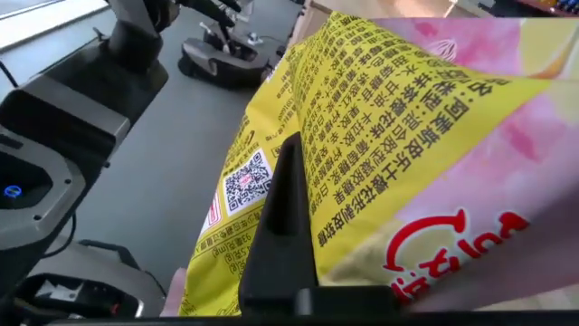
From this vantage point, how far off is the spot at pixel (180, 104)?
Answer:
Looks like 188.1cm.
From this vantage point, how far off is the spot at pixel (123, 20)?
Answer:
About 50.5cm from the camera.
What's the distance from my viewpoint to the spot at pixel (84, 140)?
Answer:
That's 44.3cm.
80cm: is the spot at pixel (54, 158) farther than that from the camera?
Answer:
no
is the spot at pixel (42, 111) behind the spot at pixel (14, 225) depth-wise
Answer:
yes
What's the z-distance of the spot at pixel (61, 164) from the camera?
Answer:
The depth is 39.6cm.
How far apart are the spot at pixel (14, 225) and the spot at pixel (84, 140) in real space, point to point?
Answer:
That's roughly 16.0cm.
